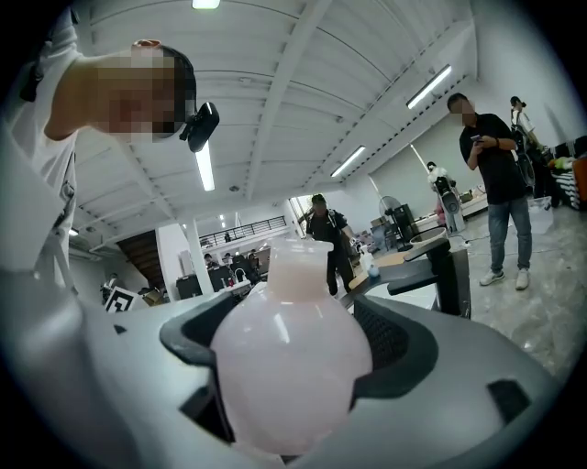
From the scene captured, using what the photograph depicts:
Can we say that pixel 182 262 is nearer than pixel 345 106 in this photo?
No

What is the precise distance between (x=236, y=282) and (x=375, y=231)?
434.1 centimetres

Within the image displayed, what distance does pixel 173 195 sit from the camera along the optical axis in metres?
2.24

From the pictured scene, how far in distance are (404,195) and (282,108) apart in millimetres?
4107

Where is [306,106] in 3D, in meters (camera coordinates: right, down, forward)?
(0.212, -1.858, 1.671)

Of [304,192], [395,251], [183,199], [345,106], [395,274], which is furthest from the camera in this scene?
[304,192]

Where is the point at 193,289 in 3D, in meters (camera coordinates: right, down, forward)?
(-2.330, 1.419, 2.661)

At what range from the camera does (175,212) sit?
2.78 metres

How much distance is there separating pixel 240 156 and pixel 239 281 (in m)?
2.82

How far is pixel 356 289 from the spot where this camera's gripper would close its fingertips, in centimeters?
64.0

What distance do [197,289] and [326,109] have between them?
4.45m

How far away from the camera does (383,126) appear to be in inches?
98.50

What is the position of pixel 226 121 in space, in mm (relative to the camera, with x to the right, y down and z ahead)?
(-901, -1464, 1474)

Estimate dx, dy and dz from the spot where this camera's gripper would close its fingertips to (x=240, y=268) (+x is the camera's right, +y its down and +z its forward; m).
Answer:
(-1.276, 0.922, 3.107)

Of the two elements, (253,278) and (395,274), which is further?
(253,278)

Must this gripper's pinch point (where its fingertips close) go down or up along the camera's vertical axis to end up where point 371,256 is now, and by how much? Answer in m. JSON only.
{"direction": "down", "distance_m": 0.085}

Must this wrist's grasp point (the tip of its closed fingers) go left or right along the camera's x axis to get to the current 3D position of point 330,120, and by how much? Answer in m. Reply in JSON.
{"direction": "right", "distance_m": 0.690}

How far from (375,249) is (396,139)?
3.44 meters

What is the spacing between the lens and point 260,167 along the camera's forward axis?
2747 mm

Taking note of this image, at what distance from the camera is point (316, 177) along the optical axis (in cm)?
384.8

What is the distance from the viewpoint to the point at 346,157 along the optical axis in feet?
11.19

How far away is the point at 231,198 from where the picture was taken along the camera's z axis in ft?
11.39

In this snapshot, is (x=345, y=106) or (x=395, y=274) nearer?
(x=395, y=274)

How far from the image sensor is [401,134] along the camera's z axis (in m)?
2.77

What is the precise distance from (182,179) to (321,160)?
10.343ft

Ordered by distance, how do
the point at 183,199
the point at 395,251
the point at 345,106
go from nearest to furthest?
the point at 345,106 < the point at 183,199 < the point at 395,251

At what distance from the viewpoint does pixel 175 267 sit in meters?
3.15
